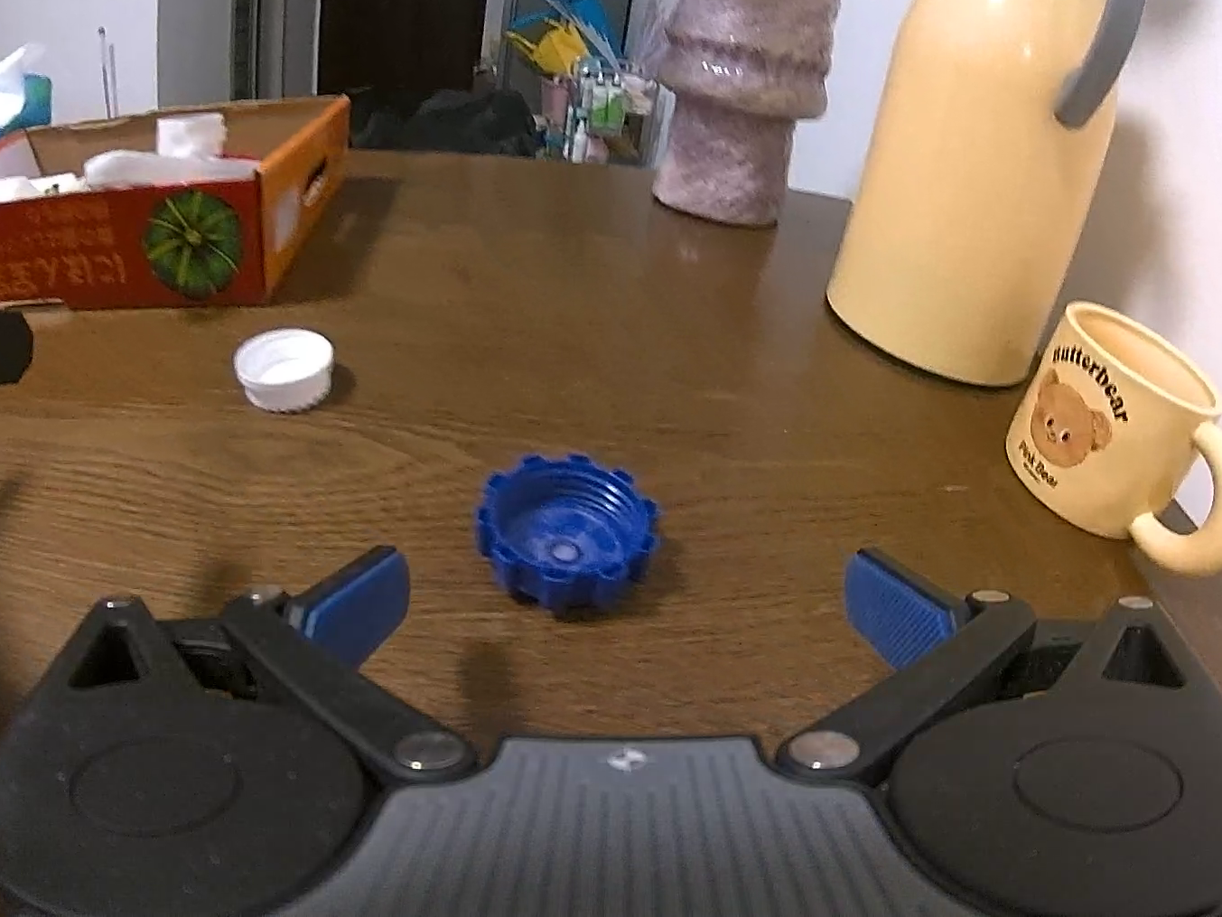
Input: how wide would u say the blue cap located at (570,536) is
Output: 5.3 centimeters
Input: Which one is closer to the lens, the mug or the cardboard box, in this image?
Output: the mug
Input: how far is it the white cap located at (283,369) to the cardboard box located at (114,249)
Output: 14.6 centimeters
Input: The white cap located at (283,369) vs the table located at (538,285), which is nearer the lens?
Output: the white cap
